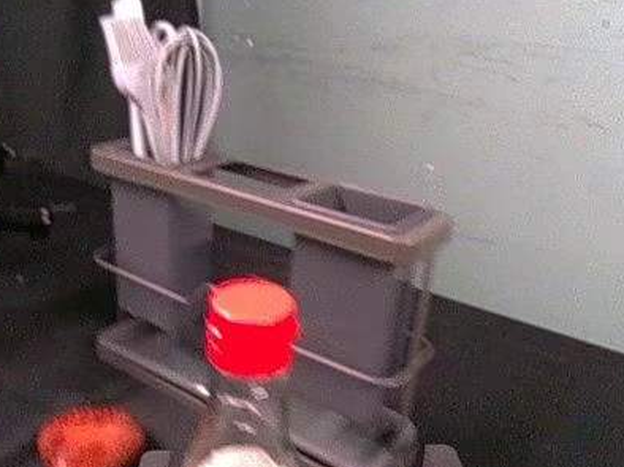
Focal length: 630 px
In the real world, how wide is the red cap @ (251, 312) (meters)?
0.030 meters
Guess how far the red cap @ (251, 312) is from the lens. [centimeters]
20.2 centimeters
